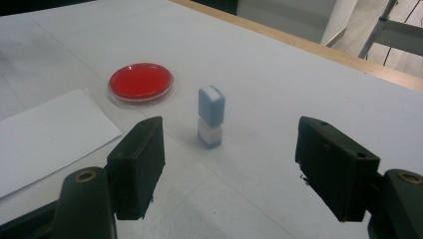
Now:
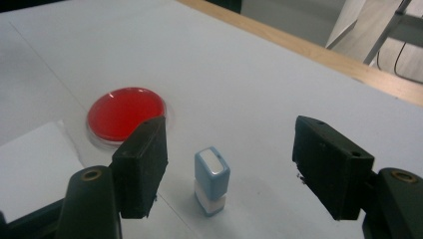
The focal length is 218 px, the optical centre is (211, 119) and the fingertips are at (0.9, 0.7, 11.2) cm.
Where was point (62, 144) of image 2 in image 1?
[89, 104]
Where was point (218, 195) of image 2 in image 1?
[217, 123]
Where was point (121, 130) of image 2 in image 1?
[137, 93]
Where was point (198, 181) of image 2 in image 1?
[201, 116]
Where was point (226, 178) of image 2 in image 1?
[223, 104]
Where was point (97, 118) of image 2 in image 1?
[117, 83]
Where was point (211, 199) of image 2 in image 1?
[211, 126]
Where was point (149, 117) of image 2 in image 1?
[160, 83]
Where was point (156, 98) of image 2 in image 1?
[165, 72]
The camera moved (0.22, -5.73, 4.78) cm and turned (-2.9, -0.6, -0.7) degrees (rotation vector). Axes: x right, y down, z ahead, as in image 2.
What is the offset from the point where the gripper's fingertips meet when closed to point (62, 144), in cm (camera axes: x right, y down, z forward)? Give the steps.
Same point in image 1: (89, 104)
Lens distortion: small
With the camera's turn undone = (89, 104) rotated by (2.9, 0.6, 0.7) degrees = (92, 92)
Disparity in y = 92 - 144 = -52 px
Pixels from centre = 92 - 119 = -27 px
Depth = (focal length · move down - pixels from centre · move ahead) / disparity = (218 · (-5.73) - (-27) · 4.78) / (-52) = (-1249.14 - (-129.06)) / (-52) = -1120.08 / (-52) = 21.5 cm
Right of the camera ≈ -14.8 cm
Down from the camera ≈ 2.6 cm
From the fingertips = (right, down, depth) - fingertips = (-14.8, 2.6, 21.5) - (0.9, 0.7, 11.2) = (-15.7, 1.9, 10.3) cm
Is that point where the fingertips would close? no
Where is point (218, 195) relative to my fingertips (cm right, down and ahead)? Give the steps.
Same point in image 1: (217, 123)
Lens distortion: small
With the camera's turn undone = (217, 123) rotated by (2.9, 0.6, 0.7) degrees = (219, 112)
Disparity in y = 112 - 195 = -83 px
Pixels from centre = 112 - 119 = -7 px
Depth = (focal length · move down - pixels from centre · move ahead) / disparity = (218 · (-5.73) - (-7) · 4.78) / (-83) = (-1249.14 - (-33.46)) / (-83) = -1215.68 / (-83) = 14.6 cm
Right of the camera = (x - centre x) · depth / focal length = (218 - 211) · 14.6 / 218 = 0.5 cm
Down from the camera = (y - centre y) · depth / focal length = (195 - 119) · 14.6 / 218 = 5.1 cm
From the fingertips = (right, down, depth) - fingertips = (0.5, 5.1, 14.6) - (0.9, 0.7, 11.2) = (-0.4, 4.4, 3.4) cm
Is that point where the fingertips would close? no
